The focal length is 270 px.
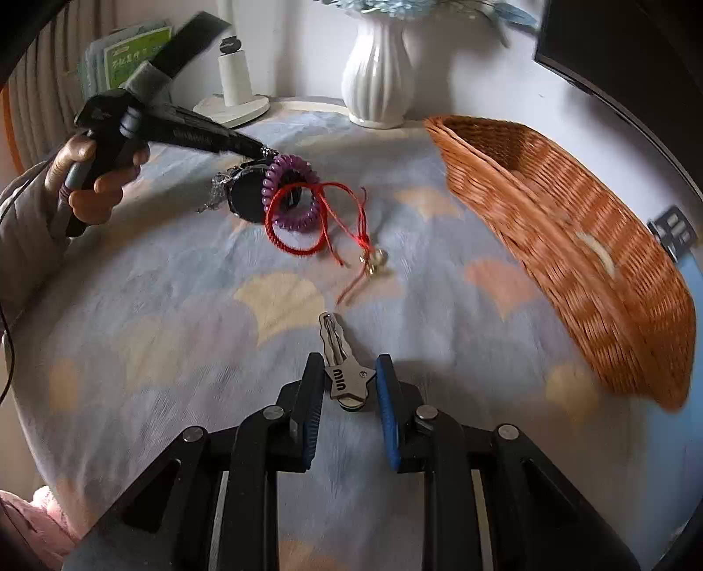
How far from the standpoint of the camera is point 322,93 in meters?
0.371

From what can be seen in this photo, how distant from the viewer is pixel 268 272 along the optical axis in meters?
0.165

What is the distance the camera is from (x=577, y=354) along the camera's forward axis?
5.32 inches

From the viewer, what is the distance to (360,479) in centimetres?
9.9

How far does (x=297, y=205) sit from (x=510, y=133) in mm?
248

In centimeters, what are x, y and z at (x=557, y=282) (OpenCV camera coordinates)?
(14.0, -0.7, 14.3)

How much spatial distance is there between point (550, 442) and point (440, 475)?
0.112 metres

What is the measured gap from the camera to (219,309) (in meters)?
0.147

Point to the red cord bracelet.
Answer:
[299,220]

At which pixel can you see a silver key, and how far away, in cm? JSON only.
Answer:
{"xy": [341, 365], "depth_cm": 12.5}

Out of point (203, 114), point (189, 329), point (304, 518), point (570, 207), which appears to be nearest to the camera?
point (304, 518)

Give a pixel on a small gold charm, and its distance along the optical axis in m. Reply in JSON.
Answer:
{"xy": [376, 264], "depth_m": 0.171}

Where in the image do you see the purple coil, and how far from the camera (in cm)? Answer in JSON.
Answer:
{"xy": [290, 198], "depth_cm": 17.8}

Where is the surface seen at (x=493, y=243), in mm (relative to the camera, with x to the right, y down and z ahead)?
(114, -39, 190)

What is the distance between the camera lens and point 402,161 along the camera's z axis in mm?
255

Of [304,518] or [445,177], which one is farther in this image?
[445,177]

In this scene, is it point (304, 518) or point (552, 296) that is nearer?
point (304, 518)

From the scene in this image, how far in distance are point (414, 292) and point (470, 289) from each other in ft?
0.131

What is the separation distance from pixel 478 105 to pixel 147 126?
0.400 metres

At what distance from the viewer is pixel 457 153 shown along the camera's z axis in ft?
0.536

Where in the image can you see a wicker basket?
(593,264)

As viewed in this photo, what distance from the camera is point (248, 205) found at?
0.577 feet
